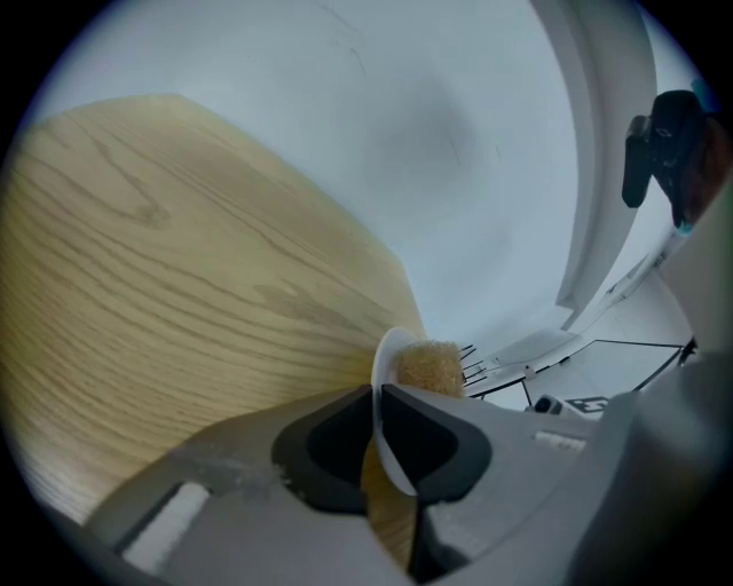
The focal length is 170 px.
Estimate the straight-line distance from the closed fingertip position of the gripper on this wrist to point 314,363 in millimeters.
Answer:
49

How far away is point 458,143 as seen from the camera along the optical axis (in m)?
0.235

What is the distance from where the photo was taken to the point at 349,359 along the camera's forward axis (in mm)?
146

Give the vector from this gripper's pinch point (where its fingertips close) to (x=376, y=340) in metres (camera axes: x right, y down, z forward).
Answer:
(0.000, -0.003, 0.078)

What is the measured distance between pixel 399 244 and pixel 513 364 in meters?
1.837

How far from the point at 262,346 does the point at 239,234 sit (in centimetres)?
9.3

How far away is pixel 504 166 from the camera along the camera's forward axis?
0.261m

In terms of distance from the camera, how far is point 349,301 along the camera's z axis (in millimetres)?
185

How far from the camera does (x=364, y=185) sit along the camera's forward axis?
0.954 feet

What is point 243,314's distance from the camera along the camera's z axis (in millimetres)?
96

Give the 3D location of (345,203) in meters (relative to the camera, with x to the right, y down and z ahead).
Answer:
(-0.047, -0.179, 0.312)

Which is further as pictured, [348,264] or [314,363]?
[348,264]

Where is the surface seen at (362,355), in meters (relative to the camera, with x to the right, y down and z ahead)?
(-0.007, 0.058, 0.160)

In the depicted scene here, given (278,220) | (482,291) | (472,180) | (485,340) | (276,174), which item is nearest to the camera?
(278,220)

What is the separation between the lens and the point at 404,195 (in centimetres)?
31.2

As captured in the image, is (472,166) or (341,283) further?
(472,166)

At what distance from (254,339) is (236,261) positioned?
0.059 m

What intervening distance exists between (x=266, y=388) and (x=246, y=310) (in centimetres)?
5.0

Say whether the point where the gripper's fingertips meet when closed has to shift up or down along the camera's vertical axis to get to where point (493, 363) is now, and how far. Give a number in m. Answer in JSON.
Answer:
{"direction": "down", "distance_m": 0.566}

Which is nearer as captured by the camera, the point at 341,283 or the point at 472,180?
the point at 341,283

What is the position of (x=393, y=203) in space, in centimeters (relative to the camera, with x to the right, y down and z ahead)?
(4.8, -18.5, 32.3)

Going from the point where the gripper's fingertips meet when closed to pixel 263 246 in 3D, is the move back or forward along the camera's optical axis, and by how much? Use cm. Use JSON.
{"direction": "forward", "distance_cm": 2.1}

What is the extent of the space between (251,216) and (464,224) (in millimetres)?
429

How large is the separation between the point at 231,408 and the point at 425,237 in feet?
1.431

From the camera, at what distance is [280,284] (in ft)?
0.421

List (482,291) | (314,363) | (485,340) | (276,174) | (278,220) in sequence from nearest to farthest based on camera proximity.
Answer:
(314,363), (278,220), (276,174), (482,291), (485,340)

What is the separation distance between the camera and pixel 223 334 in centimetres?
8.1
